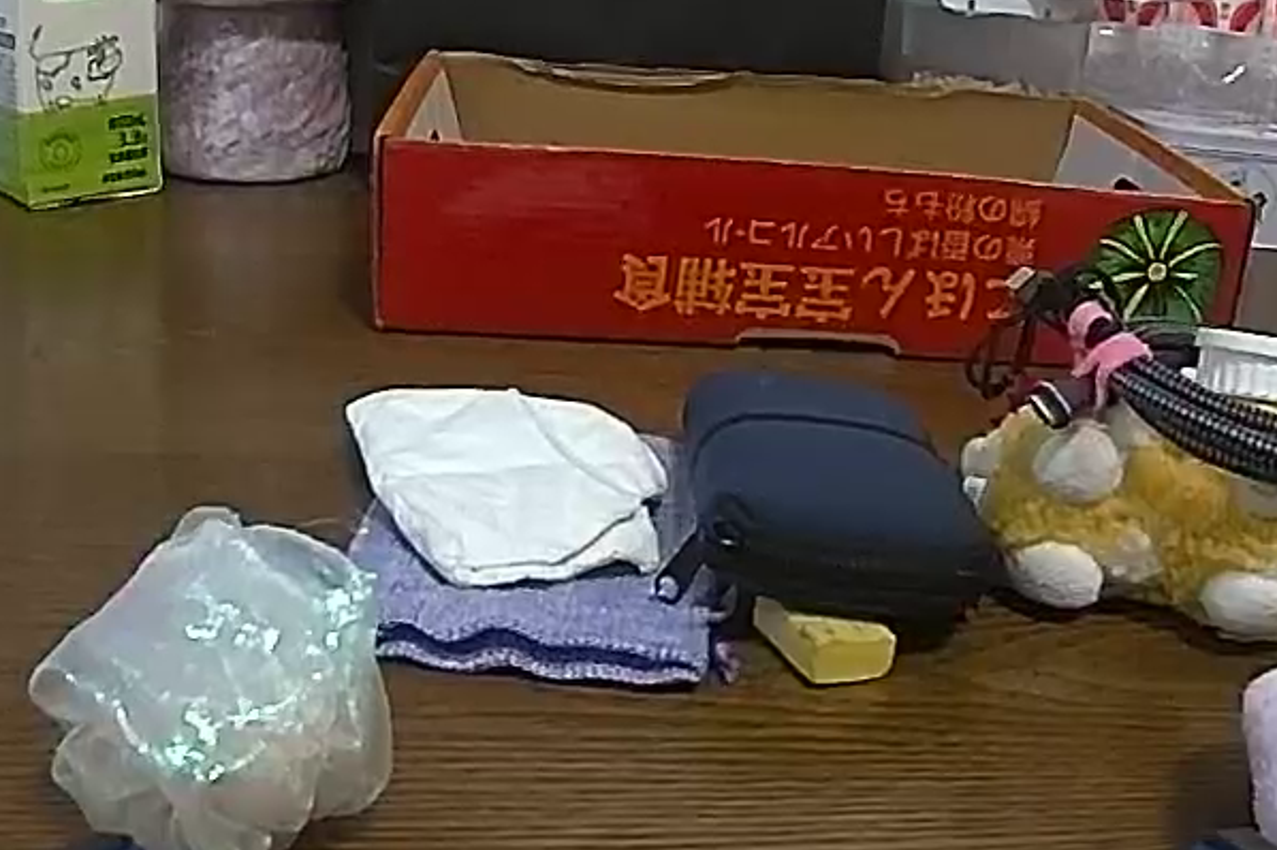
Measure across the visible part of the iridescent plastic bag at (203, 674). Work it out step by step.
Real size ≈ 5.6 cm
Edge pixels: (118, 589), (343, 814)
Size in the image = √((343 - 118)² + (814 - 589)²) = 318 px
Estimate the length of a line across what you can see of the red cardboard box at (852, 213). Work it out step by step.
Real size ≈ 32.4 cm
Edge pixels: (374, 188), (1248, 235)
Size in the image = √((1248 - 374)² + (235 - 188)²) = 875 px
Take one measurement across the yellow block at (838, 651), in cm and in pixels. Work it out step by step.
Real size ≈ 3.1 cm
Edge pixels: (759, 635), (890, 663)
Size in the image = √((890 - 759)² + (663 - 635)²) = 134 px
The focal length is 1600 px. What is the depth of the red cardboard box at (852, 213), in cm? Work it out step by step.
Depth = focal length · real size / size in the image = 1600 · 32.4 / 875 = 59.2 cm
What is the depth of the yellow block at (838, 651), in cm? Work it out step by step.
Depth = focal length · real size / size in the image = 1600 · 3.1 / 134 = 37.0 cm
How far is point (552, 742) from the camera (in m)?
0.330
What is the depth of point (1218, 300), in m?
0.582
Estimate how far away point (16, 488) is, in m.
0.429
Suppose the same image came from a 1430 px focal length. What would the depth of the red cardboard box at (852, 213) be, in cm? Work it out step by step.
Depth = focal length · real size / size in the image = 1430 · 32.4 / 875 = 53.0 cm
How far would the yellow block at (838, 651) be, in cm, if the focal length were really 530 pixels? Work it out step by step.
Depth = focal length · real size / size in the image = 530 · 3.1 / 134 = 12.3 cm
